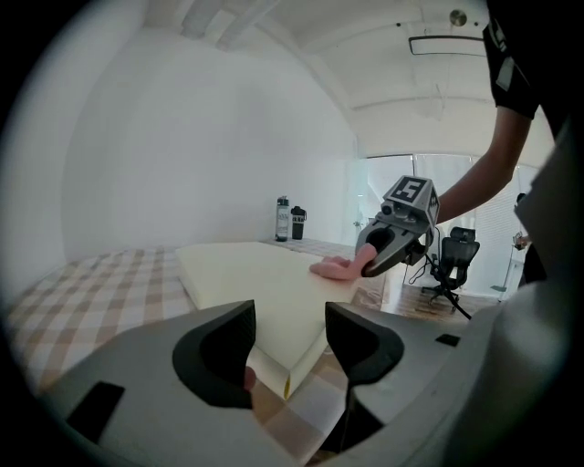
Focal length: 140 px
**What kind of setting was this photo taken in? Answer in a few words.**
An indoor room with white walls

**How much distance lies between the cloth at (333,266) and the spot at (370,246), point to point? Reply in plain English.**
A string stretched from the cloth at (333,266) to the spot at (370,246) would measure 0.062 m.

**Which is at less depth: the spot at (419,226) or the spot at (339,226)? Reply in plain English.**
In the depth comparison of the spot at (419,226) and the spot at (339,226), the closer one is the spot at (419,226).

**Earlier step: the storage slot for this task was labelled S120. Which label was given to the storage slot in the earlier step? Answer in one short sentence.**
The storage slot was labelled S120.

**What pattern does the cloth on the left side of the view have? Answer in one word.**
Checkered

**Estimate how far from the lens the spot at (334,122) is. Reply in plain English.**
Relative to the camera, the spot at (334,122) sits at a depth of 1.276 m.

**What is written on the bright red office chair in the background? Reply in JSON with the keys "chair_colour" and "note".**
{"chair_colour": "black", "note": "The office chair is black, not bright red, and no writing can be made out on it."}

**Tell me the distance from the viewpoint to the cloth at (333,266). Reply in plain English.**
As far as I can tell, the cloth at (333,266) is 0.185 m from the camera.

